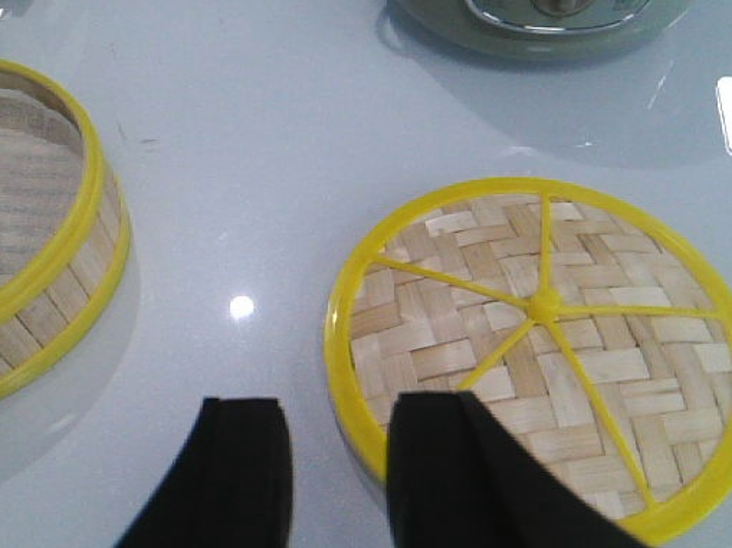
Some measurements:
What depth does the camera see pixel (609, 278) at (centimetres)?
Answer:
That's 38.2 cm.
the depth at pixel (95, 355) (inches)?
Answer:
The camera is 15.2 in from pixel (95, 355).
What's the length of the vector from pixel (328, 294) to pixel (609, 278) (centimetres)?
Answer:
15.3 cm
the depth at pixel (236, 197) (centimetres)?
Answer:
The camera is 45.2 cm from pixel (236, 197).
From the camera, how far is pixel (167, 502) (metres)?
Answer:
0.082 m from the camera.
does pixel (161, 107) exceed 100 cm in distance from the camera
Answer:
No
